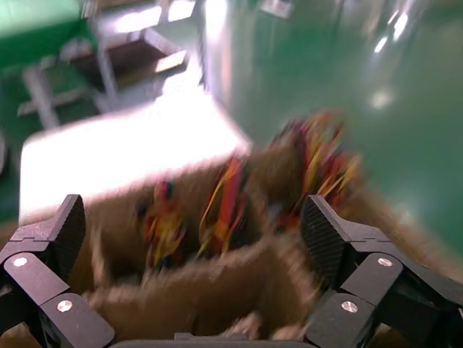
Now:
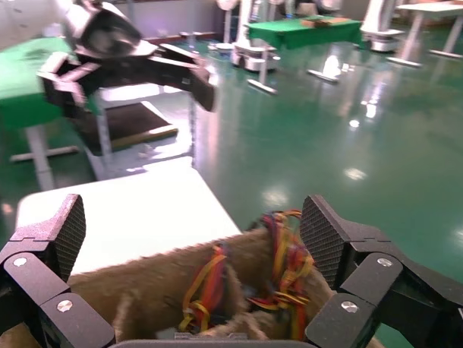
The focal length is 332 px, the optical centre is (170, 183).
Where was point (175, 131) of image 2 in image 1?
[184, 61]
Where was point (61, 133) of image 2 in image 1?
[66, 79]
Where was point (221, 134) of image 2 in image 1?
[233, 66]
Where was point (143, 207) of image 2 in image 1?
[152, 141]
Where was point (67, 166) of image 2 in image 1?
[73, 110]
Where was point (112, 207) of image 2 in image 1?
[119, 144]
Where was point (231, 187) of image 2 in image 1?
[247, 121]
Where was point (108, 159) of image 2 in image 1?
[113, 97]
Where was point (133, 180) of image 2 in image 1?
[139, 115]
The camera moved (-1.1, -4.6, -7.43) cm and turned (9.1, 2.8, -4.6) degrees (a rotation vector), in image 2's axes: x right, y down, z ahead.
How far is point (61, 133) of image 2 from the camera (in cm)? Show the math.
Match in image 1: (66, 79)
Lens distortion: small
With the camera's turn undone = (66, 79) rotated by (-9.1, -2.8, 4.6) degrees = (59, 125)
Parallax in y = 125 − 133 = -8 px, too small to triangulate
Estimated depth ≈ 294.9 cm
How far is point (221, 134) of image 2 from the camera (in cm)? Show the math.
Match in image 1: (233, 66)
Lens distortion: small
With the camera's turn undone = (233, 66) rotated by (-9.1, -2.8, 4.6) degrees = (221, 128)
Parallax in y = 128 − 134 = -6 px, too small to triangulate
Estimated depth ≈ 288.0 cm
